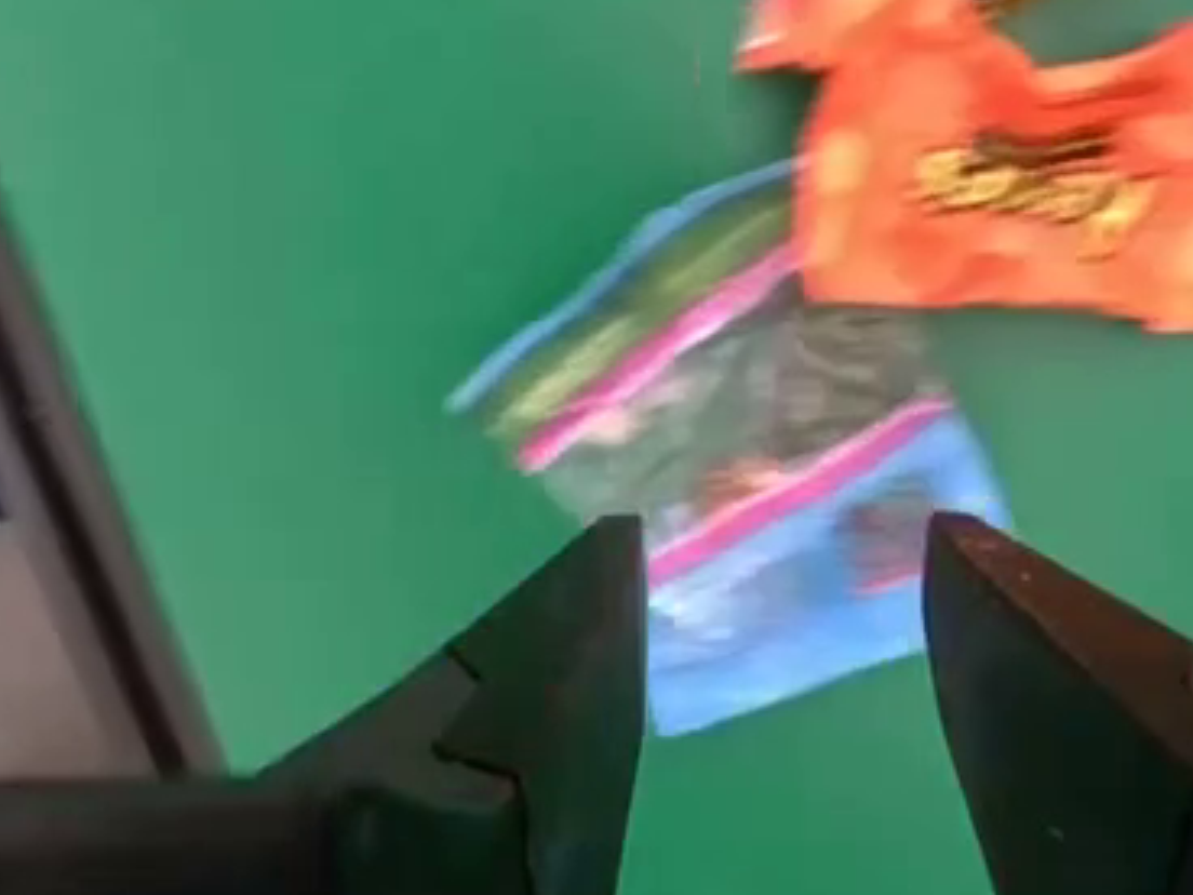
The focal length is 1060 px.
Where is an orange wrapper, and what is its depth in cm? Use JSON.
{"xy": [1042, 173], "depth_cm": 16.1}
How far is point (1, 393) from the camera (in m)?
0.186
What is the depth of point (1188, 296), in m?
0.174
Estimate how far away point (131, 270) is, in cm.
18.4
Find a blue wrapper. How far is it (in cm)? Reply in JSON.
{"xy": [701, 465], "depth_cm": 18.1}
